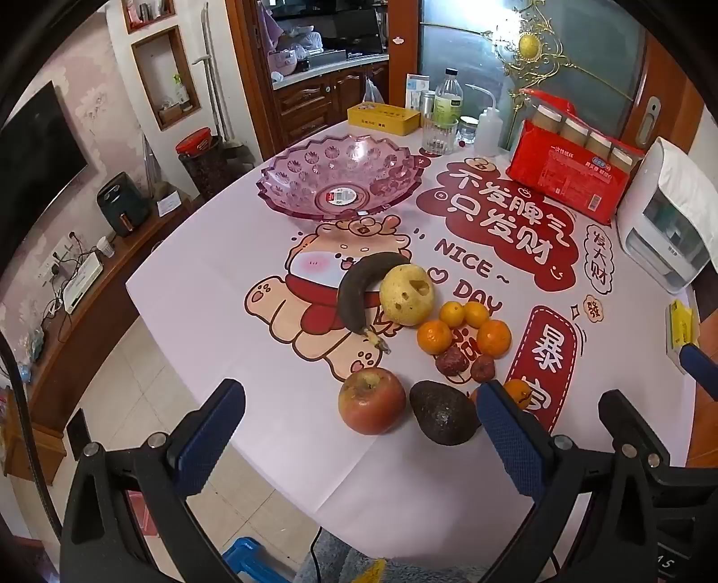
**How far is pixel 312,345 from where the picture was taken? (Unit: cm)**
about 33.2 cm

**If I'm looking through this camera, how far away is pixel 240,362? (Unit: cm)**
about 32.3 cm

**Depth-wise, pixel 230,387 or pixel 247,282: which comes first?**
pixel 230,387

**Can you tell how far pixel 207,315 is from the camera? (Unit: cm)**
about 36.0 cm

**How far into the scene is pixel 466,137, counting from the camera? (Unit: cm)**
about 58.8 cm

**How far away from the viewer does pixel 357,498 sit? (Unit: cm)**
about 23.8 cm

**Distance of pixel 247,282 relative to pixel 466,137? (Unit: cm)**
about 63.8 cm

